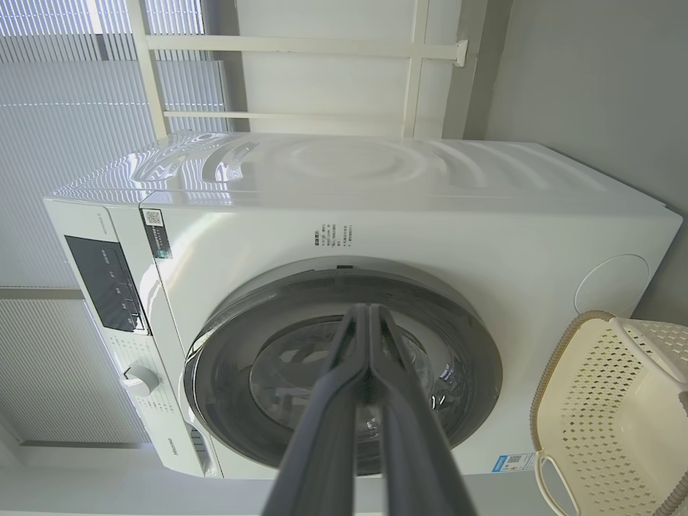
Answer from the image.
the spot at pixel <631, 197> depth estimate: 17.3 inches
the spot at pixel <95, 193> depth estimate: 16.6 inches
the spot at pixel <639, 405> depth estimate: 19.2 inches
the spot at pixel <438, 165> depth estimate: 21.6 inches
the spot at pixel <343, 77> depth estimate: 42.9 inches
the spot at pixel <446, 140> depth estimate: 27.4 inches
